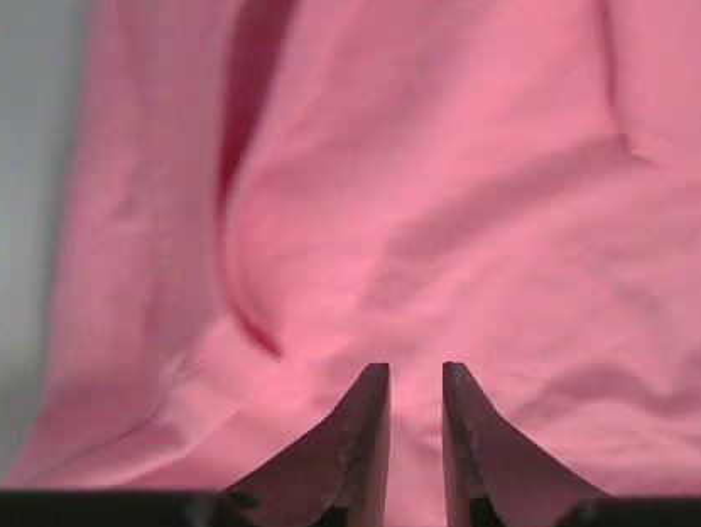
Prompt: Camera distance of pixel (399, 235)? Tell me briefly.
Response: The distance between the lens and pixel (399, 235) is 22.0 cm.

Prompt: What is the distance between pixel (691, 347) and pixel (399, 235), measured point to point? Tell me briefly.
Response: The 3D distance between pixel (691, 347) and pixel (399, 235) comes to 13.5 cm.

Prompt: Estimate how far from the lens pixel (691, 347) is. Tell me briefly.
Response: The estimated depth of pixel (691, 347) from the camera is 25.4 cm.

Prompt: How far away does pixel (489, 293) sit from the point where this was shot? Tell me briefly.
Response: Measured from the camera, pixel (489, 293) is 23.4 cm away.

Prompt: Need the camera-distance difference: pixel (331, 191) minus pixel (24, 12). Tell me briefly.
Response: From the camera, pixel (331, 191) is more distant than pixel (24, 12) by 2.9 cm.

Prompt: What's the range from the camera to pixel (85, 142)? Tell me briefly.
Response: In camera coordinates, pixel (85, 142) has a depth of 19.9 cm.

